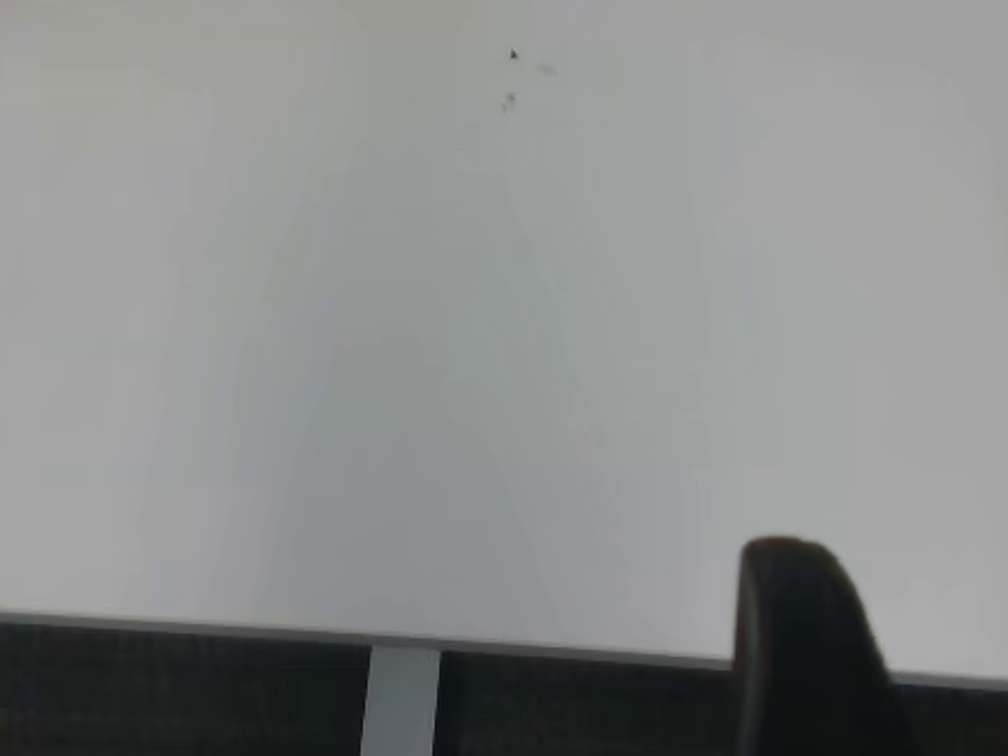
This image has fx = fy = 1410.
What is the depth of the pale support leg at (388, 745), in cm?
132.8
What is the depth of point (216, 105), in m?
0.57
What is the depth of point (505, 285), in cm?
53.1
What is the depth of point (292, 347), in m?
0.52
